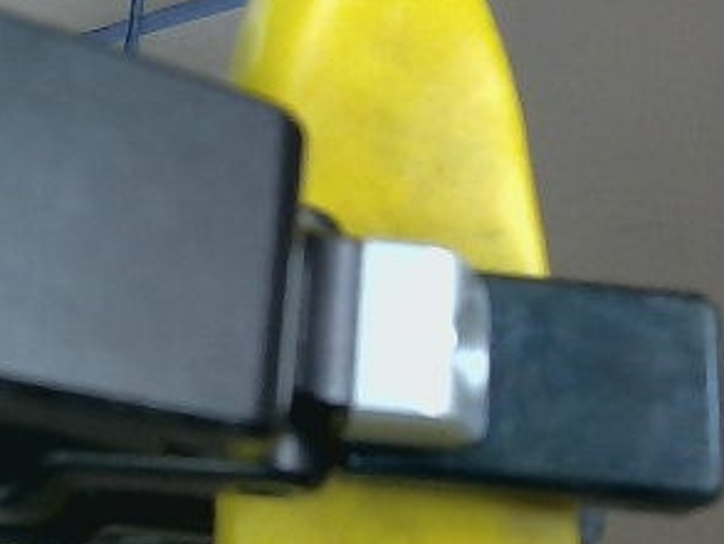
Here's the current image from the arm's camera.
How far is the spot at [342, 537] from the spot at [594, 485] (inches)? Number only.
0.9
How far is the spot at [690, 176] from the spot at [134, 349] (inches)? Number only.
10.9
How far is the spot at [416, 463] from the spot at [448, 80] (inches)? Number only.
1.7
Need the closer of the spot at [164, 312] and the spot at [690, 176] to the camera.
spot at [164, 312]
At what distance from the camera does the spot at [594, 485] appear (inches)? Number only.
3.9
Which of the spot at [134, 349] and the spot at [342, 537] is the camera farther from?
spot at [342, 537]
